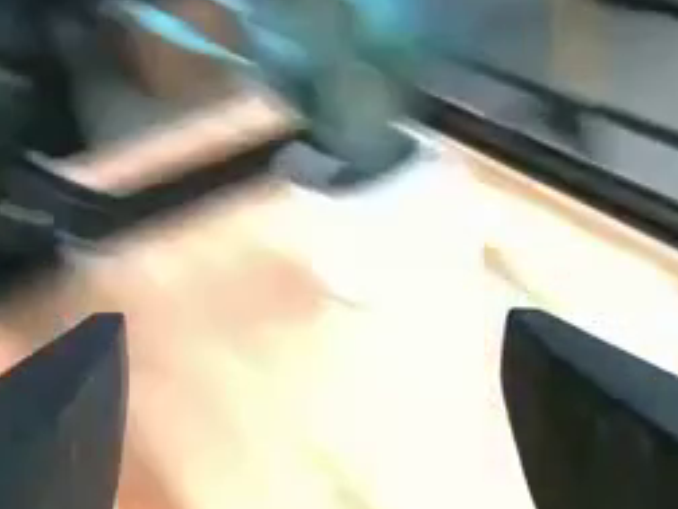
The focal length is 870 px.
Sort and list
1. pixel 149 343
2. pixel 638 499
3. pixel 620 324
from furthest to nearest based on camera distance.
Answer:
pixel 149 343
pixel 620 324
pixel 638 499

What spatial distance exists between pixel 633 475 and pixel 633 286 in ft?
1.498

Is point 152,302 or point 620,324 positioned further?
point 152,302

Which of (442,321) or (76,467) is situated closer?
(76,467)

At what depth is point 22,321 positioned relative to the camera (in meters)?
0.600

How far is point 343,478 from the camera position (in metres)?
0.430

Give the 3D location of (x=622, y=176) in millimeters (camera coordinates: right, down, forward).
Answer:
(184, -52, 594)

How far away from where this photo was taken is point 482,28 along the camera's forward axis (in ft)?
11.403

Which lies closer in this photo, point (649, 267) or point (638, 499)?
point (638, 499)

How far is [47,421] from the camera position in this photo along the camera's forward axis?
0.073m

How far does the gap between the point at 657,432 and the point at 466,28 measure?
358.4 cm

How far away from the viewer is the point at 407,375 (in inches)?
19.11

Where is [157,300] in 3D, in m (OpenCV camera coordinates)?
(-0.125, 0.031, 0.593)

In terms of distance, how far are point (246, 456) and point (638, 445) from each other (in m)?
0.390

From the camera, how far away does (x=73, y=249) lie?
652 millimetres

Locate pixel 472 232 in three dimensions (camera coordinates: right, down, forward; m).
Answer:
(0.087, -0.015, 0.596)

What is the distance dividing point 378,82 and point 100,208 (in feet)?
1.049

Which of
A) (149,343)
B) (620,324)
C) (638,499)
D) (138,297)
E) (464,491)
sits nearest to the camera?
(638,499)

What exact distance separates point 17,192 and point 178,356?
20.8cm

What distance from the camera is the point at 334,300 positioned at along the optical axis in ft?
1.826

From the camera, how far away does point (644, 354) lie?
0.469 metres

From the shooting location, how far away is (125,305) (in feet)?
1.949

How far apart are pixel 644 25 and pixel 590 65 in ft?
1.304
